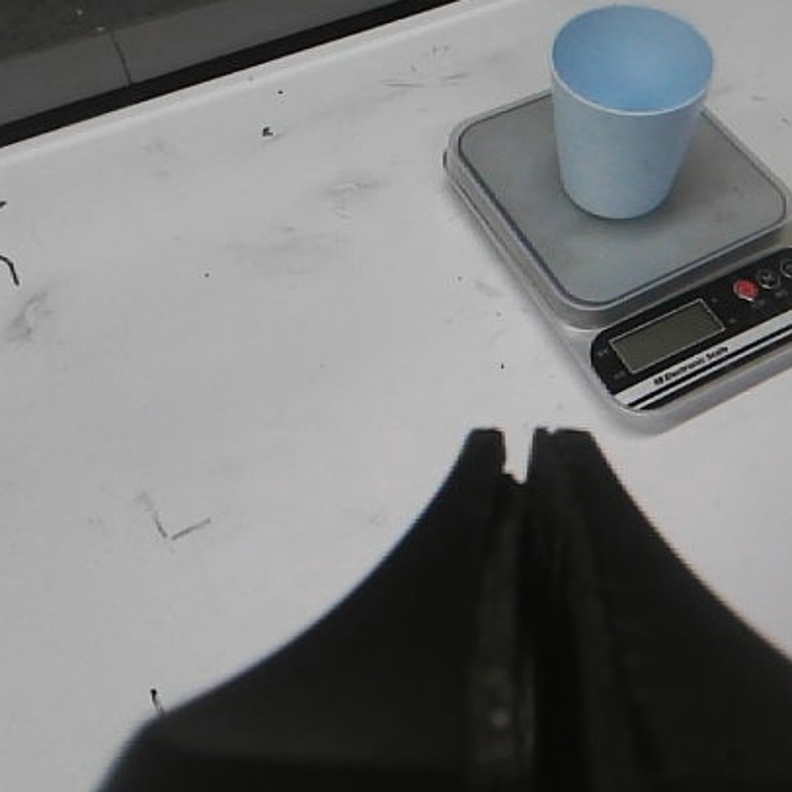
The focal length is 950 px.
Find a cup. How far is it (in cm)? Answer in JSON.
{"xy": [631, 69], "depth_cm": 47.0}
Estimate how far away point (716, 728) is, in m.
0.062
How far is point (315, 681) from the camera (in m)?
0.065
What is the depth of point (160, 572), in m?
0.401
